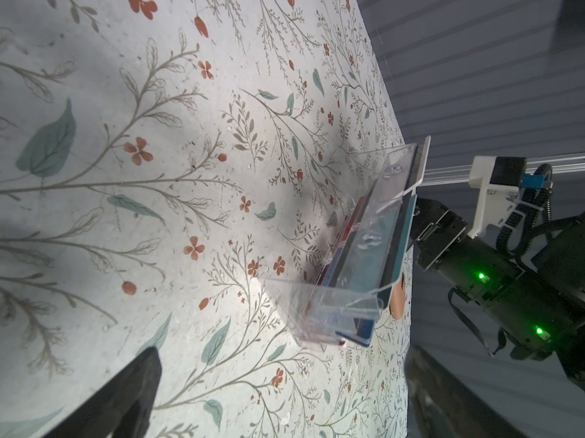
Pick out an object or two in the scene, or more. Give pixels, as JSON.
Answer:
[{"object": "card holder", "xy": [373, 245]}]

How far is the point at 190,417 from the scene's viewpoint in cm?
15.5

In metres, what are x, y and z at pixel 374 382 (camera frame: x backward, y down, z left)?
(-0.458, 0.279, -0.149)

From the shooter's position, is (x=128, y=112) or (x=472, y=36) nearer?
(x=128, y=112)

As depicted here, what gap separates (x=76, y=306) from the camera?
109 mm

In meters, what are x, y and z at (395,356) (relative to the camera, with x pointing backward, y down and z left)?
(-0.586, 0.299, -0.239)

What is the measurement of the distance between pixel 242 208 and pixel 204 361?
105 millimetres

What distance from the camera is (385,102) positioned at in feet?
1.814

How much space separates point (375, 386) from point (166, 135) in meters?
0.516

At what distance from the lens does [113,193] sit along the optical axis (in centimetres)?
12.2

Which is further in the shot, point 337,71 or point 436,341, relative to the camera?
point 436,341

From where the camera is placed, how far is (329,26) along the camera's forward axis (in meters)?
0.331

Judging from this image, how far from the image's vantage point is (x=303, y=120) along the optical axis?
0.897 feet

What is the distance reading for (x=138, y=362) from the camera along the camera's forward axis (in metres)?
0.081

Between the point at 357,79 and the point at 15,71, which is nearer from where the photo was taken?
the point at 15,71

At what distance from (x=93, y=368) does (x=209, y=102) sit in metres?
0.159

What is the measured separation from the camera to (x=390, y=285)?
0.565 ft

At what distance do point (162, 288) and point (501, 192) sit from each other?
13.46 inches
